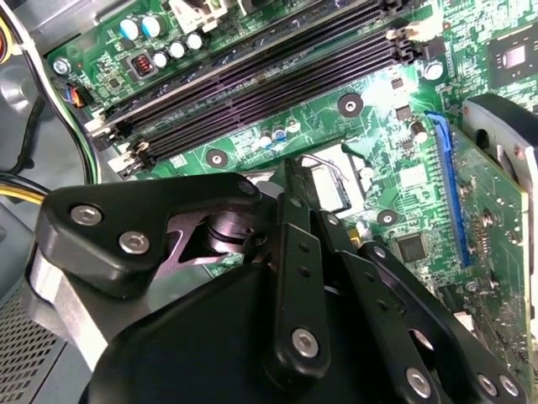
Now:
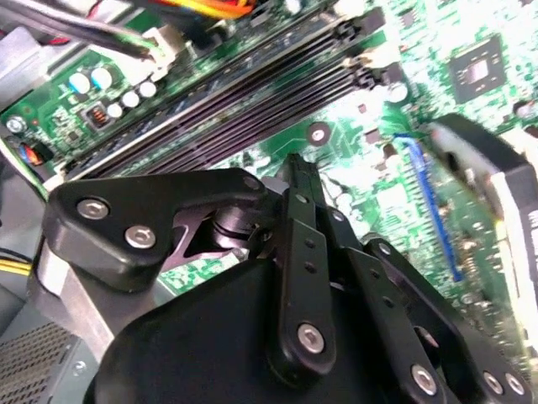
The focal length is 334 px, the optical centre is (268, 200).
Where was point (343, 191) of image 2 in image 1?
[366, 165]
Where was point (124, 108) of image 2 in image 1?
[169, 59]
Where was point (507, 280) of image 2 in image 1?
[524, 254]
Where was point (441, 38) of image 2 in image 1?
[485, 19]
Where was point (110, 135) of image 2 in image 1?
[151, 85]
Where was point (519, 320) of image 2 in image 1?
[528, 296]
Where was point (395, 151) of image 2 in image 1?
[423, 129]
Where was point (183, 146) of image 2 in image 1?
[219, 104]
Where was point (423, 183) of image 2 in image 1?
[446, 164]
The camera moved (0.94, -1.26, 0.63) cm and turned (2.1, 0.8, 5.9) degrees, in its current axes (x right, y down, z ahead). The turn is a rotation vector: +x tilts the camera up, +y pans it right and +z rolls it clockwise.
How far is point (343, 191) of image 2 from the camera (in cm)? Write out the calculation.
Same point in image 1: (366, 165)
Lens distortion: small
Corrected for the turn = (366, 165) rotated by (-2.1, -0.8, -5.9) degrees = (357, 168)
Disparity in y = 168 - 191 = -23 px
Pixels from centre = 168 - 200 = -32 px
Depth = (focal length * move down - pixels from centre * move ahead) / disparity = (334 * (-1.26) - (-32) * 0.63) / (-23) = (-420.84 - (-20.16)) / (-23) = -400.68 / (-23) = 17.4 cm
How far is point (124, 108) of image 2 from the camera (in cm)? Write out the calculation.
Same point in image 1: (169, 59)
Lens distortion: small
Corrected for the turn = (169, 59) rotated by (-2.1, -0.8, -5.9) degrees = (152, 84)
Disparity in x = 152 - 124 = 28 px
Pixels from centre = 152 - 268 = -116 px
Depth = (focal length * move right - pixels from centre * move ahead) / disparity = (334 * 0.94 - (-116) * 0.63) / 28 = (313.96 - (-73.08)) / 28 = 387.04 / 28 = 13.8 cm
